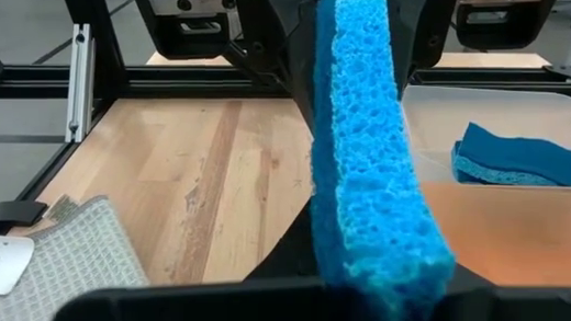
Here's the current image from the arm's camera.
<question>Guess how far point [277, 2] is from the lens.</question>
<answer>117 mm</answer>
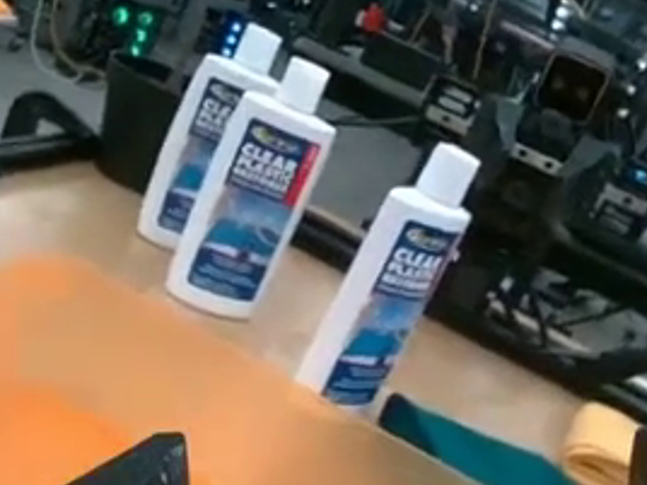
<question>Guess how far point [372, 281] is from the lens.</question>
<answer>437 mm</answer>
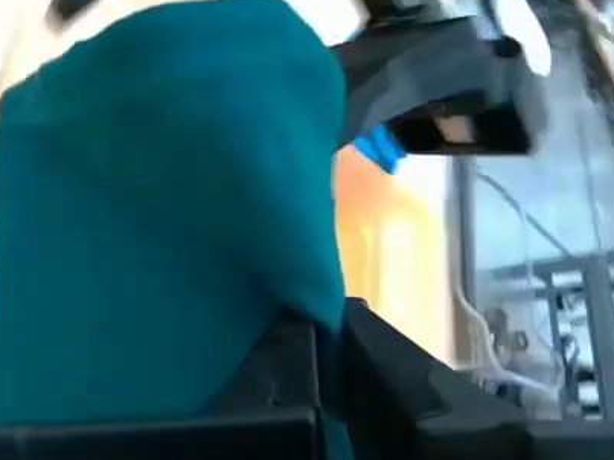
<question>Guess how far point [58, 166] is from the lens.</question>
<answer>94 mm</answer>
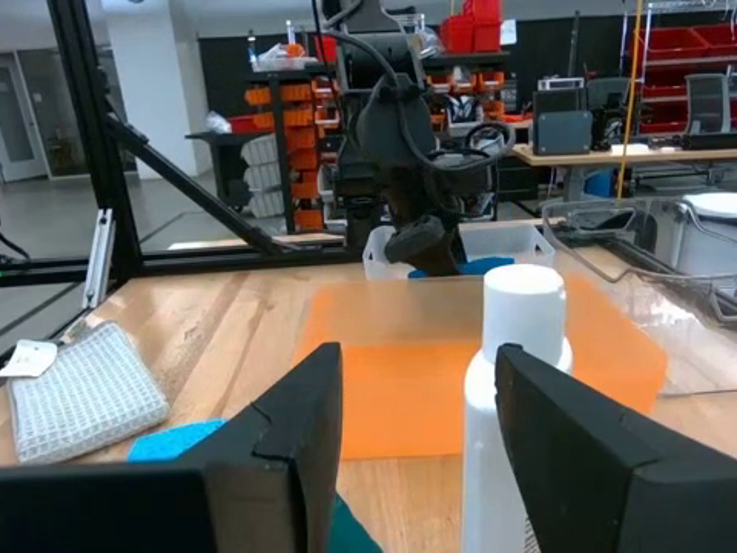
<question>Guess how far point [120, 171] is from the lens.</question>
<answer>705 mm</answer>
